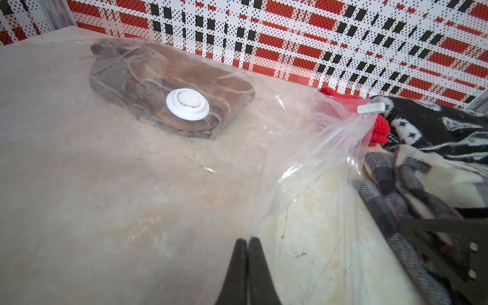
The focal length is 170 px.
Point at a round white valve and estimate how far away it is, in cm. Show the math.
Pixel: (187, 103)
Endpoints: (168, 94), (207, 114)
Size in the image = sqrt((207 - 168)**2 + (114 - 94)**2) = 44 px
Real size ~ 6.4 cm
Depth = focal length * real size / size in the image = 170 * 6.4 / 44 = 24.7 cm
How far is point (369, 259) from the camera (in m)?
0.189
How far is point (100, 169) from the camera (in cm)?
18.8
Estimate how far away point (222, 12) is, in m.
0.431
